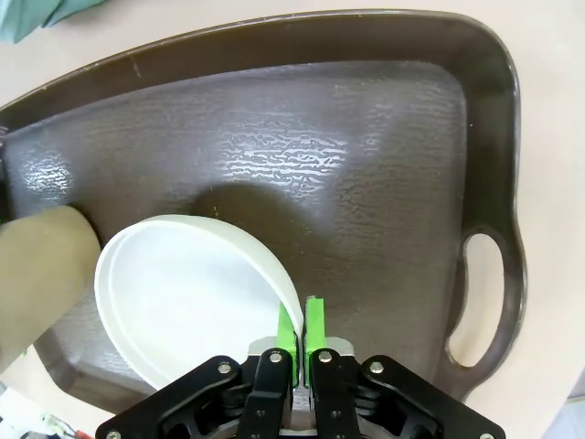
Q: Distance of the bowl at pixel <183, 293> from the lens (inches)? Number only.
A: 6.5
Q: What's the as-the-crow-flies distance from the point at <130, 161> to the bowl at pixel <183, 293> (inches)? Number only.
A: 3.3
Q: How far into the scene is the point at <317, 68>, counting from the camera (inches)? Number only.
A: 5.7
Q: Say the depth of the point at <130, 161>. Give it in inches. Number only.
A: 7.0
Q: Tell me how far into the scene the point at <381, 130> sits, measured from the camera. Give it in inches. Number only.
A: 6.0
